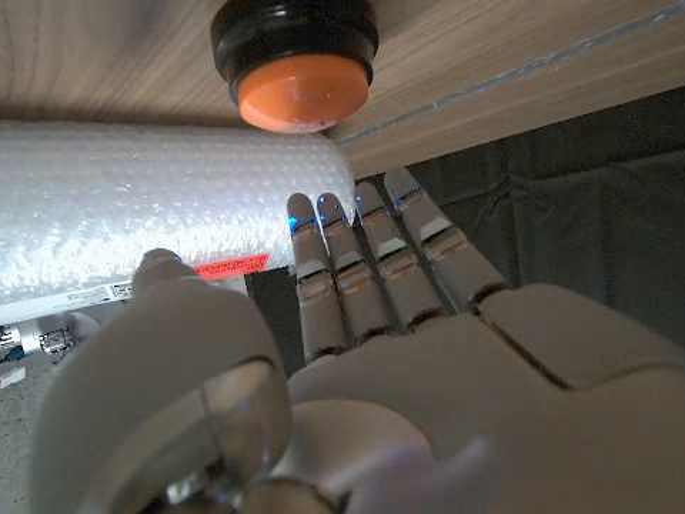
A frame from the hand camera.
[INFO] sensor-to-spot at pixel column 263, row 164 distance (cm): 26.6
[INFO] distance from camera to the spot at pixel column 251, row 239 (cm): 26.4
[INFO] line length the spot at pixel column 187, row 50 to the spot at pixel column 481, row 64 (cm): 21.2
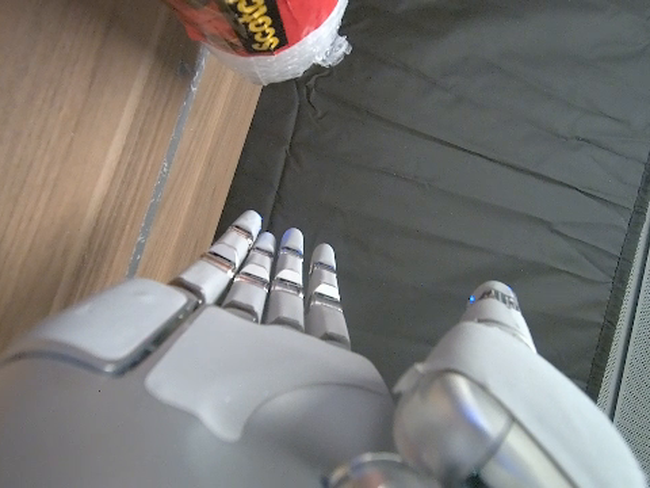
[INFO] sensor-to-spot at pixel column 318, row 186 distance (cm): 57.4
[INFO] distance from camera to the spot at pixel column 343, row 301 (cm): 56.8
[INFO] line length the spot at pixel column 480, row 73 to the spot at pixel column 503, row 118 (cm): 9.7
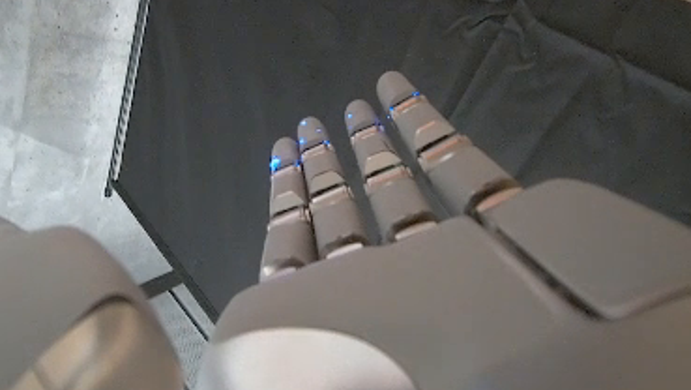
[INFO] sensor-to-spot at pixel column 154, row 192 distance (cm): 105.6
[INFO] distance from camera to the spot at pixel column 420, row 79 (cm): 63.1
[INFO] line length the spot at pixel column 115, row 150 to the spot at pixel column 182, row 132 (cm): 36.2
